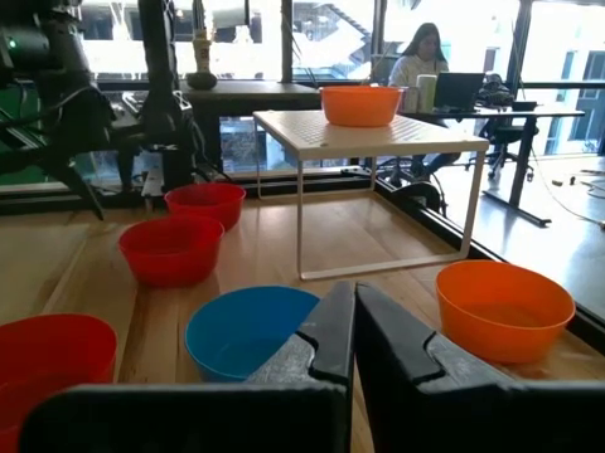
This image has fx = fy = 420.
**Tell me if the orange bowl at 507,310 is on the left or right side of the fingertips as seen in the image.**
right

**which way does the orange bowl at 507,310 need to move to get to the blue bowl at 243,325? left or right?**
left

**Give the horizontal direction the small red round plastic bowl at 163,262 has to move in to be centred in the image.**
right

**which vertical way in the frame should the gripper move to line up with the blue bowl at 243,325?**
down

